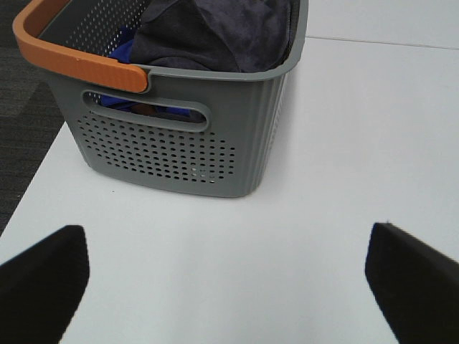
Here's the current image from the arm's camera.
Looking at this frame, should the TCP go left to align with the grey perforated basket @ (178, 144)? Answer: yes
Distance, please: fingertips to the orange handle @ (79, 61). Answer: 235 millimeters
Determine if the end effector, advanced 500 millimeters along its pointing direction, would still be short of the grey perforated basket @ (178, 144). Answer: no
